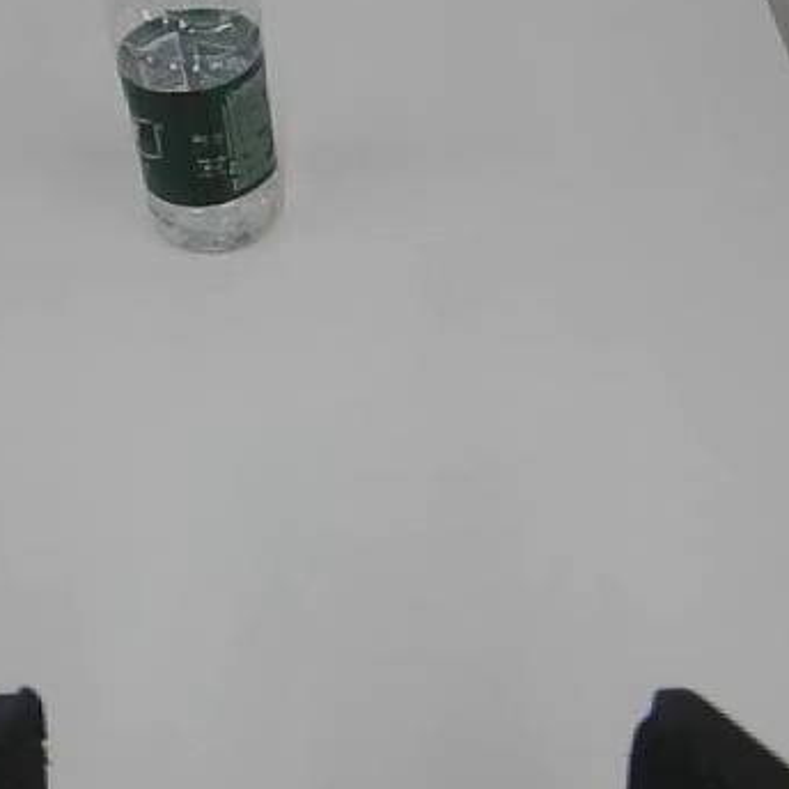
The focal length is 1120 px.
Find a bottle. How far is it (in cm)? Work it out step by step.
Pixel: (189, 42)
Endpoints: (133, 123), (267, 105)
Size in the image = √((267 - 133)² + (123 - 105)²) = 135 px
Actual size ≈ 5.4 cm
Depth = focal length × actual size / size in the image = 1120 × 5.4 / 135 = 44.8 cm
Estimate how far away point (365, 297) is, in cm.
47.4
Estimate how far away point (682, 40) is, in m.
0.573
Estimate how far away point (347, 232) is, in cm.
49.9
